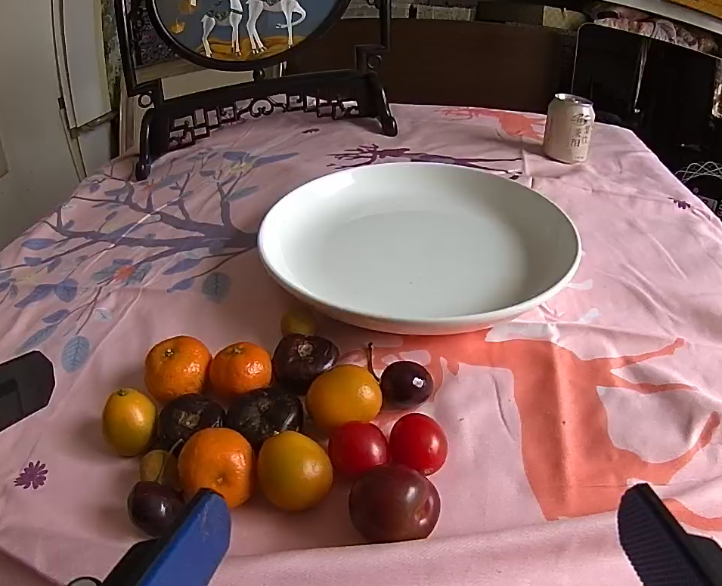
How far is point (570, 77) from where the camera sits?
3.646ft

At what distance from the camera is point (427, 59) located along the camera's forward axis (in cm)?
120.8

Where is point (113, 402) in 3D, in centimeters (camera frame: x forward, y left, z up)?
(23.1, 14.2, -5.6)

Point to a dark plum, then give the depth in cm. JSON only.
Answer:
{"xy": [394, 504], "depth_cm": 17.7}

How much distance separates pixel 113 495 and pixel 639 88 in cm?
138.5

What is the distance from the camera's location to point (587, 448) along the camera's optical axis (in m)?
0.221

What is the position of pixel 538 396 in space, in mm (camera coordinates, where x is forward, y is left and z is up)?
(256, -104, -60)

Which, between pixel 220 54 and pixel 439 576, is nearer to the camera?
pixel 439 576

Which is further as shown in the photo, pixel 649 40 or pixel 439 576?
pixel 649 40

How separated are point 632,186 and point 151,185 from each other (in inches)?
24.66

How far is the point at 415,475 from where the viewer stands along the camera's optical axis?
0.187 meters

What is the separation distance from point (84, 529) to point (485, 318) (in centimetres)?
25.9

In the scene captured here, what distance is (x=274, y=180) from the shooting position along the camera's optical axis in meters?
0.526

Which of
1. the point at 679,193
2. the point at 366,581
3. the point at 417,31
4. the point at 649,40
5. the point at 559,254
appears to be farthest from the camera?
the point at 417,31

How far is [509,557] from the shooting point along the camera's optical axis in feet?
0.562

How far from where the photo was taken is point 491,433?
239mm

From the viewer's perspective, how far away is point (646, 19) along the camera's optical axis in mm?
1030

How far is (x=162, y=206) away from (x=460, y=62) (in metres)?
0.999

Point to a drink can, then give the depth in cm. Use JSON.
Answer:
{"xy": [570, 127], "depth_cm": 54.3}
